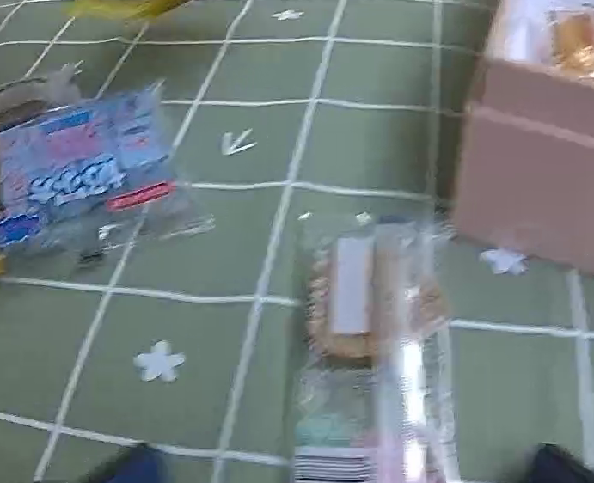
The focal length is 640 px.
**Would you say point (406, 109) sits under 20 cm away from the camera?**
no

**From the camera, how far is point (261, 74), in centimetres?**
27.5 cm, roughly.

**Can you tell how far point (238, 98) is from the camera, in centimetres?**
The camera is 26.4 cm from point (238, 98).

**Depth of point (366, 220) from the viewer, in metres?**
I'd say 0.212 m.

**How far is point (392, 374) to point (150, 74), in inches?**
About 7.3 in, straight-line.

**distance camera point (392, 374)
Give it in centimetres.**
About 17.2 cm from the camera.

